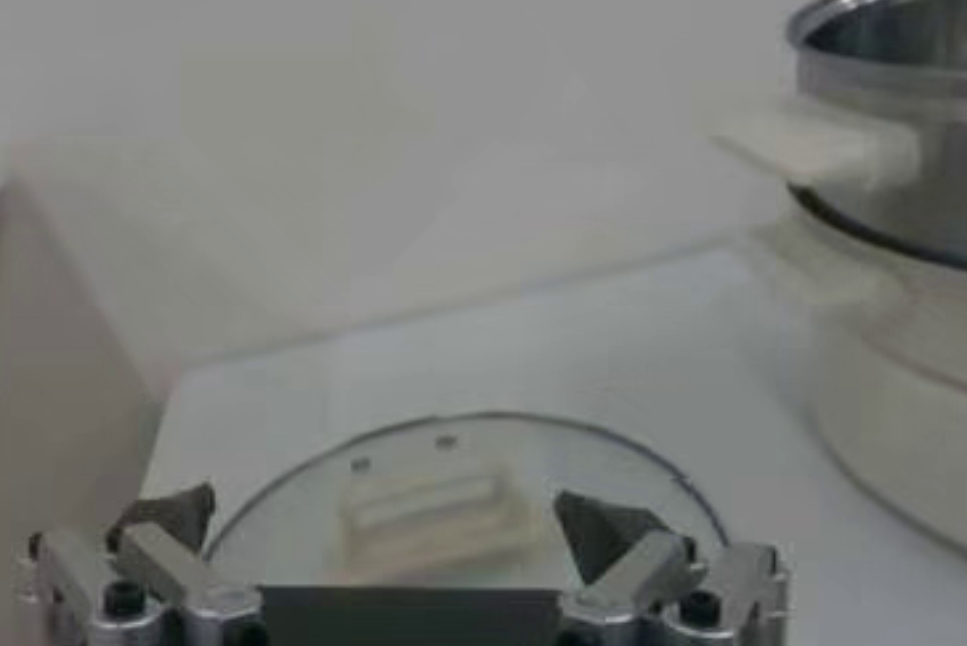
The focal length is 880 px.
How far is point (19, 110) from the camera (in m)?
0.653
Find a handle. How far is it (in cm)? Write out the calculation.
Position in the image: (814, 142)
Opposite edges: (735, 124), (917, 173)
Size in pixels = √((917 − 735)² + (173 − 124)²) = 188 px
Actual size ≈ 7.7 cm
Depth = focal length × actual size ÷ size in pixels = 880 × 7.7 ÷ 188 = 36.0 cm
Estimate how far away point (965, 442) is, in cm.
35.8
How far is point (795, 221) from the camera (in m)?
0.415
